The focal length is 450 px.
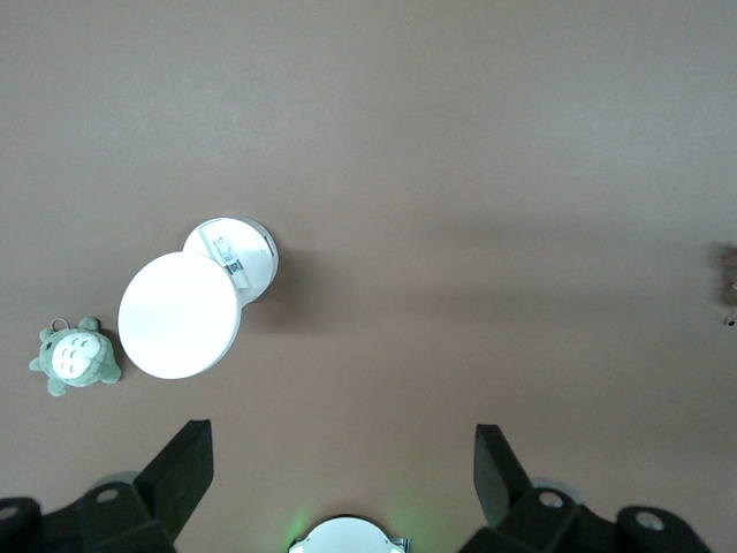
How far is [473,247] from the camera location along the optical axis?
1.993 ft

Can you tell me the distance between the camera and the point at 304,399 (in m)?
0.663

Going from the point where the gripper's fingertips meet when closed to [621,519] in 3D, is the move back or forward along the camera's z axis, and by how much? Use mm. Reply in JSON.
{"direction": "back", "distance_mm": 66}

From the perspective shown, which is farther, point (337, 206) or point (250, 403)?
point (250, 403)

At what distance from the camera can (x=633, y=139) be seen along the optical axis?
1.883 feet

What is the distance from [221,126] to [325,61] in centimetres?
15.3

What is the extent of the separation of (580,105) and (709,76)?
0.162 meters

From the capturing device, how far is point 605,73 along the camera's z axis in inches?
21.78

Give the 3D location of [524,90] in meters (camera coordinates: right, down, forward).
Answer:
(0.192, -0.240, 0.558)

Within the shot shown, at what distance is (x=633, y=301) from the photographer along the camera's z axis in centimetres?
62.9

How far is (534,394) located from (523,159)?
0.342m

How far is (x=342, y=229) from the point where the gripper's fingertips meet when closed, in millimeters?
456

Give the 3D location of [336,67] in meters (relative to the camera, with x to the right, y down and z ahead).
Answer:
(-0.044, -0.264, 0.549)

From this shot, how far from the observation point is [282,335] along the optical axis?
0.638 m

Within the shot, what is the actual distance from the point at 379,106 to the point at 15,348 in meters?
0.616

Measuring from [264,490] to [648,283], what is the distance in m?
0.653

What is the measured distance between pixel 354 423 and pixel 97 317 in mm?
400

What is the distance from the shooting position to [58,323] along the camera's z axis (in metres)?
0.628

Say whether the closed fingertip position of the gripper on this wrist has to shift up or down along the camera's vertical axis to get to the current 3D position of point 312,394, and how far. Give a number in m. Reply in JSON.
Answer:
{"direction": "down", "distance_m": 0.105}

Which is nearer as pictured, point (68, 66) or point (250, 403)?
point (68, 66)

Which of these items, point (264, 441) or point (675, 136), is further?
point (264, 441)

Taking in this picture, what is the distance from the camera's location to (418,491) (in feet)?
2.314

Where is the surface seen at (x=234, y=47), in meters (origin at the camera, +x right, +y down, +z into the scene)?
(-0.169, -0.286, 0.542)

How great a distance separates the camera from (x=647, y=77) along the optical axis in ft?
1.821

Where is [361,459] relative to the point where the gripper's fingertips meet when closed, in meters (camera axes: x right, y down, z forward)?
(-0.007, 0.213, 0.526)
